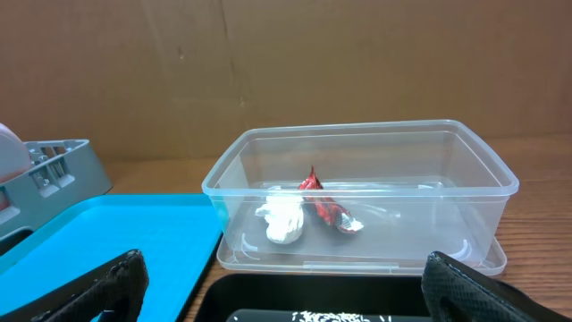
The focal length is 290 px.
- the black tray @ column 368, row 295 lateral displacement from the fingertips: 78 mm to the right
- remaining gripper advance to the black tray @ column 368, row 295: 119 mm
